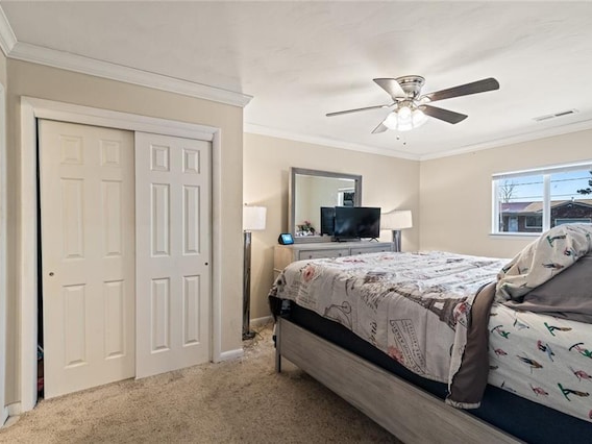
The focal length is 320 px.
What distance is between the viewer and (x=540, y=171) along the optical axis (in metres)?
4.16

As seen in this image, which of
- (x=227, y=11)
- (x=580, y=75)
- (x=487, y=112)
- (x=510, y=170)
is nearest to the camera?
(x=227, y=11)

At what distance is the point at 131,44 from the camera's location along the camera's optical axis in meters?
2.10

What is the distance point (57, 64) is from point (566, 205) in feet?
17.9

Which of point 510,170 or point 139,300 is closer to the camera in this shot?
point 139,300

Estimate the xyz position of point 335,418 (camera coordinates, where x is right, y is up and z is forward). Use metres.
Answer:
(0.25, -1.28, 2.05)

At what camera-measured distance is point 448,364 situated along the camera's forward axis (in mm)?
1414

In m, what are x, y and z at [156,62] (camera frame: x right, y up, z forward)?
(-1.03, 1.18, 2.33)

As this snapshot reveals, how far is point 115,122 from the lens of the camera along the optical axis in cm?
243

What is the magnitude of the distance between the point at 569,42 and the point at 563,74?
0.55m

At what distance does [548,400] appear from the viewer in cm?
118

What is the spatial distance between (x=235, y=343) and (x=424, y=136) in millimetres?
3522

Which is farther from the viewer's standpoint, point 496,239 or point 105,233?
point 496,239

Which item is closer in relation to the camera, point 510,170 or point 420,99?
point 420,99

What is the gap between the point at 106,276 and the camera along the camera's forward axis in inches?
96.9

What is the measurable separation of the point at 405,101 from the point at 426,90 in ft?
1.22

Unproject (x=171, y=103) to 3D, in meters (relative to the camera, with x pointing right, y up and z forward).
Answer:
(-1.05, 0.99, 2.66)

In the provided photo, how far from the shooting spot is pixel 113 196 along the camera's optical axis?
2471 millimetres

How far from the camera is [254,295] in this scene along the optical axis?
3.94 m

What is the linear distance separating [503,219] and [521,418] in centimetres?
399

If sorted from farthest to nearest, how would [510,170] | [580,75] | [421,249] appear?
[421,249] > [510,170] > [580,75]

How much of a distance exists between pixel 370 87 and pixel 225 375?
107 inches

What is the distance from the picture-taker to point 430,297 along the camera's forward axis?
161 cm
